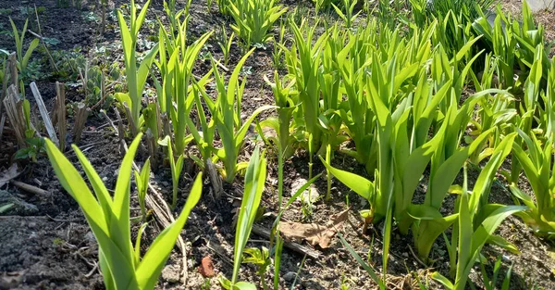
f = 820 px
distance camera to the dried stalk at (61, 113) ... 121.7 centimeters.
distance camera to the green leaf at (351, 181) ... 113.4 centimeters.
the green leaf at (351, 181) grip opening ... 2.0 centimeters.
